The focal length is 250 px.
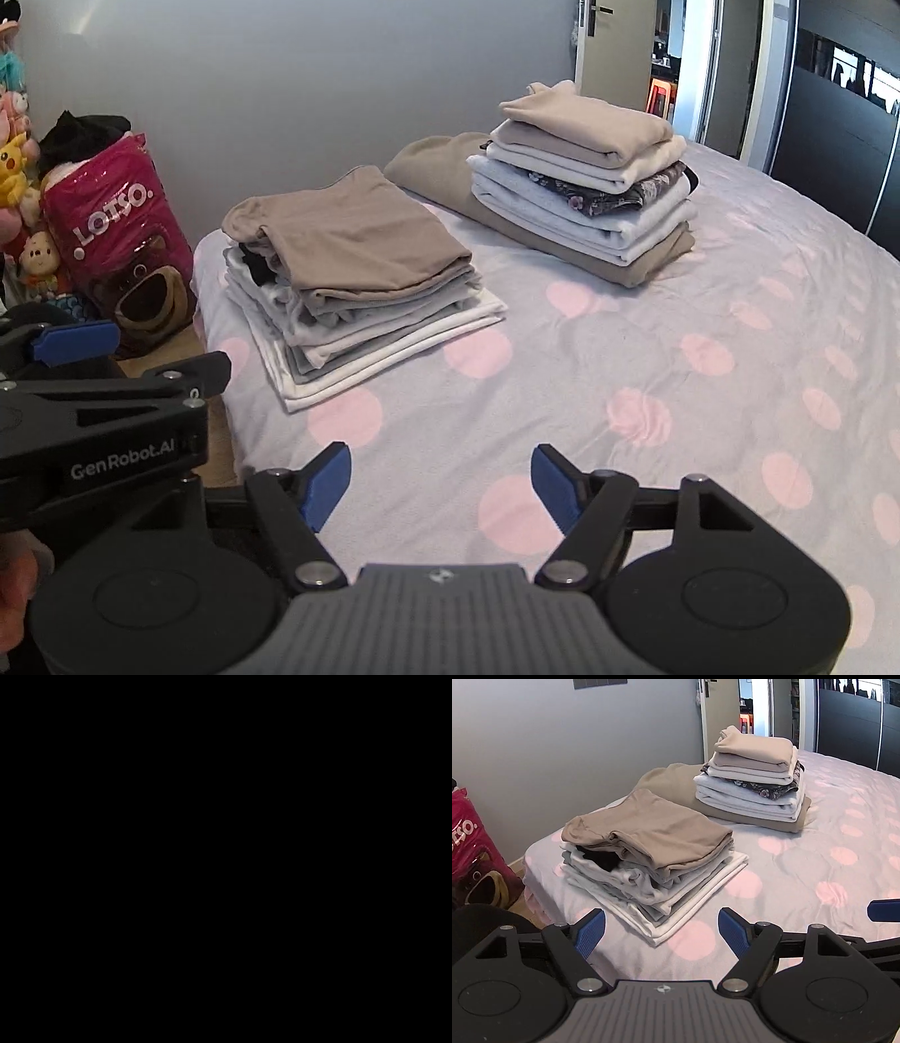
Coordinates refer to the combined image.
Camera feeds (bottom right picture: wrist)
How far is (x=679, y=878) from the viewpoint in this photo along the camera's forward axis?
0.32m

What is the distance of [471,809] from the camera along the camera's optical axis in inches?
35.72

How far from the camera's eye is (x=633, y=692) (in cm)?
149.9

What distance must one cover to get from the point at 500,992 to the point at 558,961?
0.02 m

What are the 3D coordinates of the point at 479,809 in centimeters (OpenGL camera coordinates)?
(-110.4, 29.0, -105.3)

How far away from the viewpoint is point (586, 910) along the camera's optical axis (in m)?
0.37

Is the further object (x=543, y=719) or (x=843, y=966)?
(x=543, y=719)

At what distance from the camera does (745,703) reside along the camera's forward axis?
10.759 ft

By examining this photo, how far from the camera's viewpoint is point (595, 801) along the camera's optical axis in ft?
5.46

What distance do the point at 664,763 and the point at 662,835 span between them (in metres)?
1.83

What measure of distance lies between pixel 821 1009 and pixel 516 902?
4.550 feet

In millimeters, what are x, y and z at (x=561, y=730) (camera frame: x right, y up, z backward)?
(-700, 805, -1268)

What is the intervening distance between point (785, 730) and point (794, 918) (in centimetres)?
430.5

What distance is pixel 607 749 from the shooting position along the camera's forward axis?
1.56 metres

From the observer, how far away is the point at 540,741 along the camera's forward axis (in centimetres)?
119.6

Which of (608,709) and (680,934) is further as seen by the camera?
(608,709)

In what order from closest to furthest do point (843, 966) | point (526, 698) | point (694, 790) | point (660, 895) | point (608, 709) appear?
point (843, 966) → point (660, 895) → point (694, 790) → point (526, 698) → point (608, 709)

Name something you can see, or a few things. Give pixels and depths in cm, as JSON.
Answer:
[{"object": "grey wall switch panel", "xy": [600, 681], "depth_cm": 128.2}]
